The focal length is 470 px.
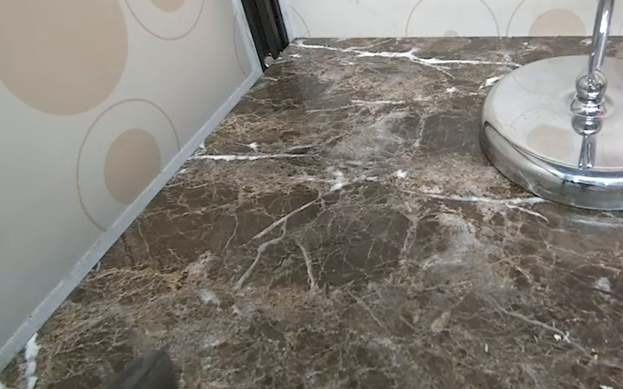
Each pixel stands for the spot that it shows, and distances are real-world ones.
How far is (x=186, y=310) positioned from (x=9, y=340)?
0.138 meters

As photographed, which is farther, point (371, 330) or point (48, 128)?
point (48, 128)

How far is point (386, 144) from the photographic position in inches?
13.35

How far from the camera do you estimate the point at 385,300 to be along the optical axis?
248 mm

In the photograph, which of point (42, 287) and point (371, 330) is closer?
point (371, 330)

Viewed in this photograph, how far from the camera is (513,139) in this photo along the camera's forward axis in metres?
0.277

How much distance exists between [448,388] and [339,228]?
110 millimetres

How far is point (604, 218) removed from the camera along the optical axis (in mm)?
243

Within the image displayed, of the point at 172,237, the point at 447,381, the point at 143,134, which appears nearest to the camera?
the point at 447,381

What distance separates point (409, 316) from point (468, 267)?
0.040m

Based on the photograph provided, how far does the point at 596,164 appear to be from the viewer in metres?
0.246

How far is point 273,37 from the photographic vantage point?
54.4 centimetres

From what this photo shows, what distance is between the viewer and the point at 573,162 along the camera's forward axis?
0.251 meters

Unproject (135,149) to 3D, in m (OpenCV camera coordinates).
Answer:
(-0.138, -0.039, 0.416)

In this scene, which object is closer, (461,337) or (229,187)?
(461,337)

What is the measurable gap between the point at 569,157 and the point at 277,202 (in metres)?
0.187

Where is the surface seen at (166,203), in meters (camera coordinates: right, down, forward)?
(-0.094, 0.002, 0.351)

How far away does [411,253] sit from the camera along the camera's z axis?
263 millimetres

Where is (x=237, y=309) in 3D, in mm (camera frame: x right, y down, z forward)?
(-35, 54, 271)

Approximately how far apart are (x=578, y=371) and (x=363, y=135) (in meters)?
0.207

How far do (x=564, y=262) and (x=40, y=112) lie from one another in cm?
33.6

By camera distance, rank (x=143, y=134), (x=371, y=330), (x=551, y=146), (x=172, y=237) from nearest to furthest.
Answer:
(x=371, y=330) < (x=551, y=146) < (x=172, y=237) < (x=143, y=134)

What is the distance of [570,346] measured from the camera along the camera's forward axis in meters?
0.203
